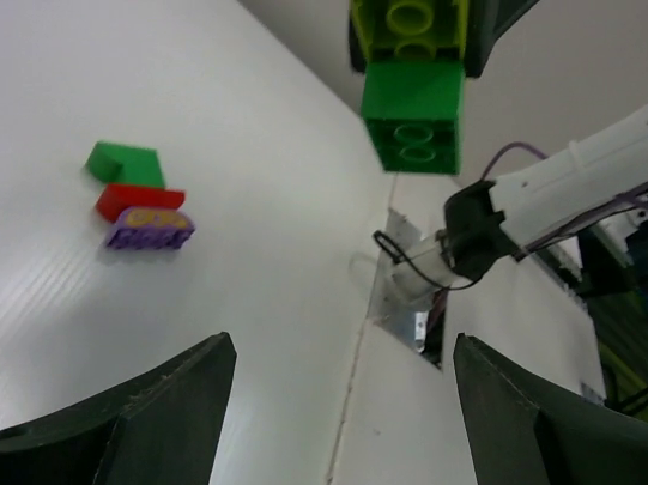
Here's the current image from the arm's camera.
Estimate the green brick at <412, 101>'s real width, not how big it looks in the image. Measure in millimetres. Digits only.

31

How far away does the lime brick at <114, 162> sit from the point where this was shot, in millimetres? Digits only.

370

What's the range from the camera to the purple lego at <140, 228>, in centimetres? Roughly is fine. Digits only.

36

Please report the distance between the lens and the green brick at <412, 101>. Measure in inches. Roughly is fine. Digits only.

6

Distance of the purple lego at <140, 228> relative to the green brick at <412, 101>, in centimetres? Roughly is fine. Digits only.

28

